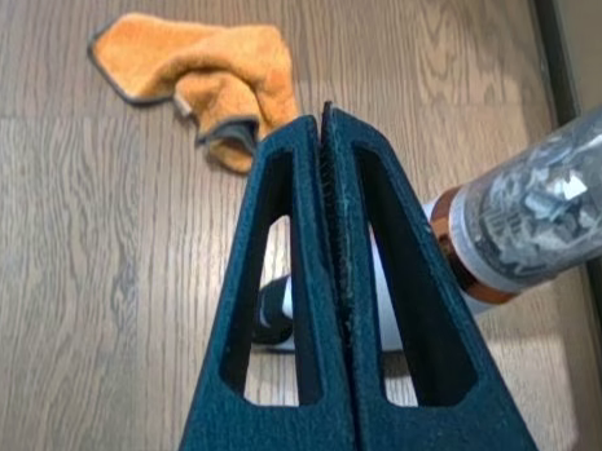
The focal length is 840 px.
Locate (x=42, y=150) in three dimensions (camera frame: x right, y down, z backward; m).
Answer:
(-0.230, -0.067, -0.724)

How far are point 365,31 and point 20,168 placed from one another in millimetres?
343

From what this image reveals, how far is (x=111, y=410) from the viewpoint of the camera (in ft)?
2.14

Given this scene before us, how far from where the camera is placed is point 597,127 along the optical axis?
1.315 feet

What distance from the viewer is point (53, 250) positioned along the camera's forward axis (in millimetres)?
694

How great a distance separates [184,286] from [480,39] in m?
0.36

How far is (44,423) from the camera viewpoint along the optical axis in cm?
64.7

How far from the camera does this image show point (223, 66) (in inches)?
28.20

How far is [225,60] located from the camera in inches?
28.05

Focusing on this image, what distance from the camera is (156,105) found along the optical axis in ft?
2.44

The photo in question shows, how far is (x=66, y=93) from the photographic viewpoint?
0.74m

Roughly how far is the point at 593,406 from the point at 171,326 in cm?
34.2

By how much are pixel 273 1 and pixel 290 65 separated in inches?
4.10

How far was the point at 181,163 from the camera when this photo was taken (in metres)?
0.73

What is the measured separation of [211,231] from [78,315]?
129 millimetres

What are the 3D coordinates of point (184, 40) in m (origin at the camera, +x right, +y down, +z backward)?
(-0.109, -0.172, -0.757)

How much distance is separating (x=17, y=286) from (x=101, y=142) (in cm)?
14.5

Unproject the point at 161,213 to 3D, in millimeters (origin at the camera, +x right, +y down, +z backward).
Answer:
(-121, -11, -710)
